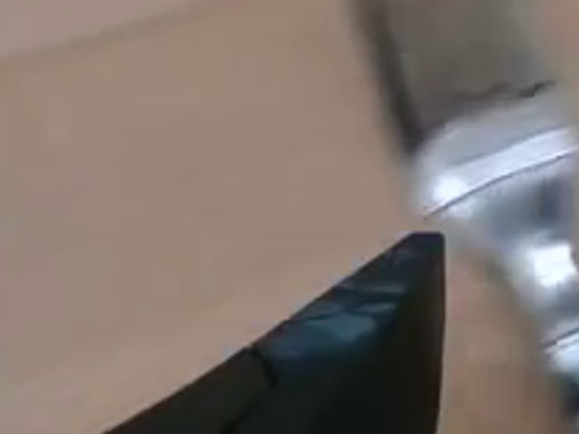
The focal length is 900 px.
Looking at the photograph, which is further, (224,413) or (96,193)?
(96,193)

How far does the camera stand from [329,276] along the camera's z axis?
0.14 m

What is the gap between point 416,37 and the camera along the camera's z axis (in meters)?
0.14

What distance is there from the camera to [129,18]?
0.496 feet

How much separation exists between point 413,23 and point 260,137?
0.03m

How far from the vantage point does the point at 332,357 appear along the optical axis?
0.07 metres

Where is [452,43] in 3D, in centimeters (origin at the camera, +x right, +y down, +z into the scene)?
(2.6, -2.7, 14.0)

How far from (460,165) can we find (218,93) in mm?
39

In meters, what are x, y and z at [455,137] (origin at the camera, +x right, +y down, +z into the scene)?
(0.025, -0.012, 0.135)

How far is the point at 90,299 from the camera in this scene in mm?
140

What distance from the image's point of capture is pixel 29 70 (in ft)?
0.50

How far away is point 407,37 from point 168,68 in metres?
0.04

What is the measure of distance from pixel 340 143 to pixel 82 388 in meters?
0.05

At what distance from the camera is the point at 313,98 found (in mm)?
142

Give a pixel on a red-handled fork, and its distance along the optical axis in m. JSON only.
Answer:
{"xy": [508, 204], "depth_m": 0.131}

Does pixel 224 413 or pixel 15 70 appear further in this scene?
pixel 15 70

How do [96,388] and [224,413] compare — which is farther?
[96,388]

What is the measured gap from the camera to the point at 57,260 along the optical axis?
0.467 ft
